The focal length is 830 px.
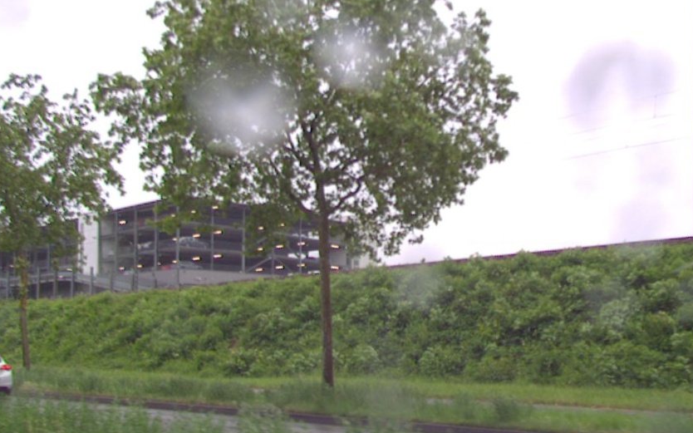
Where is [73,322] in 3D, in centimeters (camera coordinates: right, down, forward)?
(-1977, 751, 6102)

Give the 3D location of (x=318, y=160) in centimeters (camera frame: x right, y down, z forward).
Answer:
(-63, -126, 2017)

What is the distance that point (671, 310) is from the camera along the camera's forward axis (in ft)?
91.8

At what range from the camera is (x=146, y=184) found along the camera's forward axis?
19551 millimetres

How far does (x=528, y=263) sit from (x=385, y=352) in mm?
7536

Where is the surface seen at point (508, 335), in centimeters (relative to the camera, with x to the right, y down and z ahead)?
(628, 443, 3138)

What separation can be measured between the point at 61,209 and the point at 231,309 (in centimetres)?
1627

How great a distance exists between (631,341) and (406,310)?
40.0 feet

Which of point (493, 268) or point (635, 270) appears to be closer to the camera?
point (635, 270)

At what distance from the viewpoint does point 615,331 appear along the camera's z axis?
27.4 m

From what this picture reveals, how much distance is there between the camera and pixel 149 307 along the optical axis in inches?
2148

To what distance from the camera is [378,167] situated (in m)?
18.6

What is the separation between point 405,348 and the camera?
34417 mm

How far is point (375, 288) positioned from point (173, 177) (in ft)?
75.6

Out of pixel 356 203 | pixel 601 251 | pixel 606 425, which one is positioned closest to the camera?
pixel 606 425

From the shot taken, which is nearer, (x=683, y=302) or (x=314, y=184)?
(x=314, y=184)

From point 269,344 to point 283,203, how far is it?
68.4ft

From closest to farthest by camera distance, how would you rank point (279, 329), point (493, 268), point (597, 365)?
point (597, 365) → point (493, 268) → point (279, 329)

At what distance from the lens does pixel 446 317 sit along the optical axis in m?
34.8

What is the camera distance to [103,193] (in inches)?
1232

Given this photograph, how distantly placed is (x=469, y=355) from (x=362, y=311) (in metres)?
7.76

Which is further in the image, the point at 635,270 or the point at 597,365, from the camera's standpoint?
the point at 635,270

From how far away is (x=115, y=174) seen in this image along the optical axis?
3187 cm
